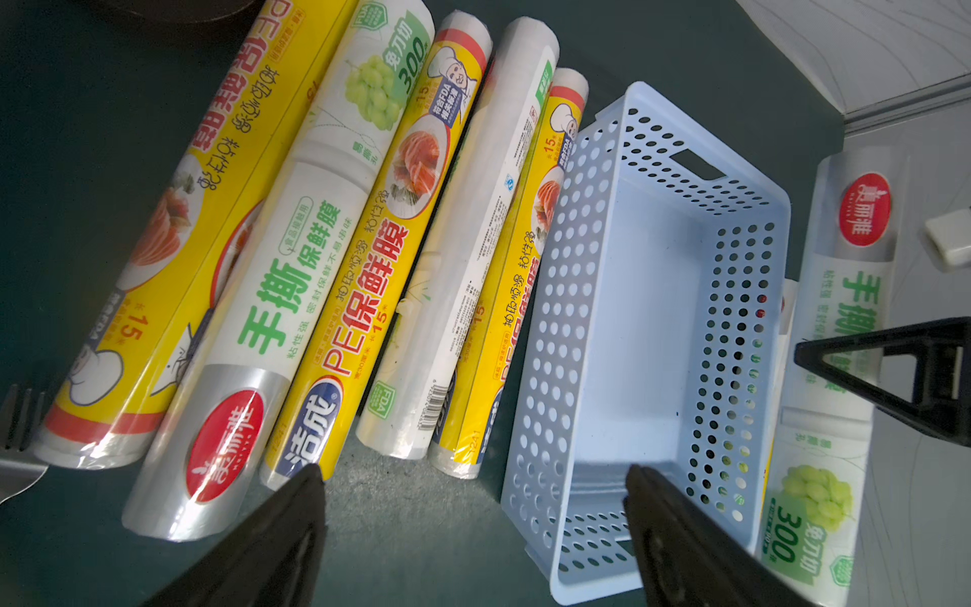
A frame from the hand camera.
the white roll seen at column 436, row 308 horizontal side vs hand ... Left
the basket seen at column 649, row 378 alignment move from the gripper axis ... 0.19 m to the right, then 0.16 m down
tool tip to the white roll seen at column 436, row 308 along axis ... 0.13 m
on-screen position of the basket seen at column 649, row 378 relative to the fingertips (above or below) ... Above
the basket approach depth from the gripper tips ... 0.23 m
